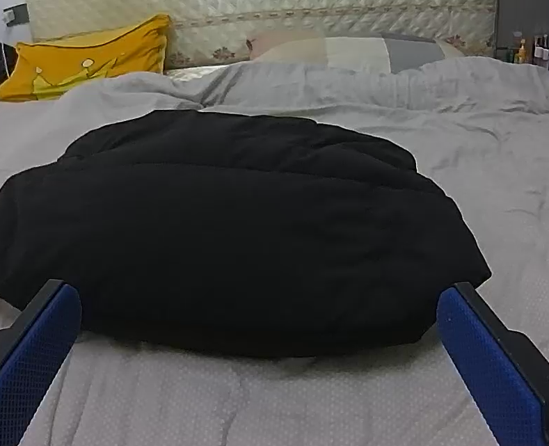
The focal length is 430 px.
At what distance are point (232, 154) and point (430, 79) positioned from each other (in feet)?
2.090

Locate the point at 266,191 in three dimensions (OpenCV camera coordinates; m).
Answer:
(-0.009, -0.035, 0.481)

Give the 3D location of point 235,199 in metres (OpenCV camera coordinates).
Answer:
(-0.044, -0.026, 0.484)

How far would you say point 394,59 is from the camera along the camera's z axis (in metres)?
1.065

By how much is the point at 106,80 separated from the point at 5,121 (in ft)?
1.044

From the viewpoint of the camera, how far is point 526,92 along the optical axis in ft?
2.932

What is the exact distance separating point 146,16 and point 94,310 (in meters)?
1.280

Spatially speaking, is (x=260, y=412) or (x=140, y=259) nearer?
(x=260, y=412)

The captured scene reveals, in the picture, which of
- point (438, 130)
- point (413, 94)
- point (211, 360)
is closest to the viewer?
point (211, 360)

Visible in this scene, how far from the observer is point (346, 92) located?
921 mm

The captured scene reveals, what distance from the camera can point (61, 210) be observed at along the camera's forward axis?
1.642 ft

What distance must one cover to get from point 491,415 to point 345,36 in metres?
1.322

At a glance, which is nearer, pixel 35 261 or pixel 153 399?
pixel 153 399

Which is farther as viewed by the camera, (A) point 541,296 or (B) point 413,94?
(B) point 413,94

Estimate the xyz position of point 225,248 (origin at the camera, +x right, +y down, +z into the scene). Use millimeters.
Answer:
(-51, 27, 456)

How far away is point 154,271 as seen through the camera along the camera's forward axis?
431mm

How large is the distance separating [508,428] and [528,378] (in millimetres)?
13

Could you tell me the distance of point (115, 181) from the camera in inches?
20.34

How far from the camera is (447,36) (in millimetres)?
1317

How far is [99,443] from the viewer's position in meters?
0.335

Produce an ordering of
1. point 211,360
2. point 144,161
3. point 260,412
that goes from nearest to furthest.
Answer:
point 260,412 < point 211,360 < point 144,161

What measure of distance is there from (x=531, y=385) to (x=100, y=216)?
493 millimetres

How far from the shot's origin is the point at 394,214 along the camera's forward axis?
18.66 inches
